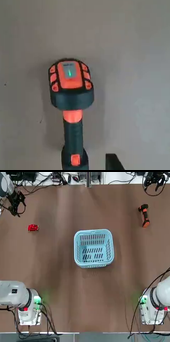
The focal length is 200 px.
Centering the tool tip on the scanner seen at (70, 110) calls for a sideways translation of 2.6 centimeters to the right.
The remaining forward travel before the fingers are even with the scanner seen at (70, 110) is 15.6 centimeters.
